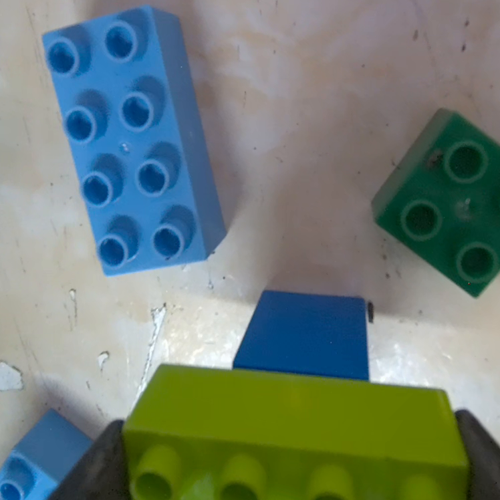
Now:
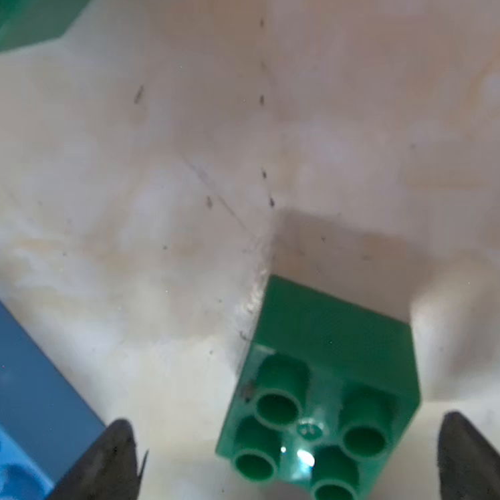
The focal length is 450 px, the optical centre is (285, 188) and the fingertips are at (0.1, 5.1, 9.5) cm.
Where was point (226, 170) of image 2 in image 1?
[439, 12]
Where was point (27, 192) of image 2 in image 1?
out of view
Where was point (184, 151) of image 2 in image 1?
out of view
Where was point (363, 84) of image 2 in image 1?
out of view
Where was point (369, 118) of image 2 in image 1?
out of view
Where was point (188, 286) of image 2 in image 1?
[366, 105]
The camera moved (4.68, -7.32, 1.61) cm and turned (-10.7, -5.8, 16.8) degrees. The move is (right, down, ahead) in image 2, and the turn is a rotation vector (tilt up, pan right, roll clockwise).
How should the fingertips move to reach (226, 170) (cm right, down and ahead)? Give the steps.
Same point in image 1: (439, 12)
Lens distortion: small
Without the rotation = (439, 12) rotated by (10.7, 5.8, -16.8) degrees = (431, -154)
Disparity in y = -154 - 170 = -324 px
Pixels from centre = -154 - 188 = -342 px
Depth = (focal length * move down - pixels from centre * move ahead) / disparity = (450 * (-7.32) - (-342) * 1.61) / (-324) = (-3294 - (-550.62)) / (-324) = -2743.38 / (-324) = 8.5 cm
Right of the camera = (x - centre x) * depth / focal length = (226 - 285) * 8.5 / 450 = -1.1 cm
Down from the camera = (y - centre y) * depth / focal length = (170 - 188) * 8.5 / 450 = -0.3 cm
Offset = (right, down, depth) - fingertips = (-1.1, -0.3, 8.5) - (0.1, 5.1, 9.5) = (-1.2, -5.4, -1.0) cm
Is that point where the fingertips would close? no
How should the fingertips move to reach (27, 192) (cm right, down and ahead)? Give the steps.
Same point in image 1: out of view, so can't triangulate
Depth: about 9.9 cm
Right of the camera = (x - centre x) * depth / focal length = (27 - 285) * 9.9 / 450 = -5.7 cm
Down from the camera = (y - centre y) * depth / focal length = (192 - 188) * 9.9 / 450 = 0.1 cm
Offset = (right, down, depth) - fingertips = (-5.7, 0.1, 9.9) - (0.1, 5.1, 9.5) = (-5.8, -5.0, 0.4) cm
Is that point where the fingertips would close? no
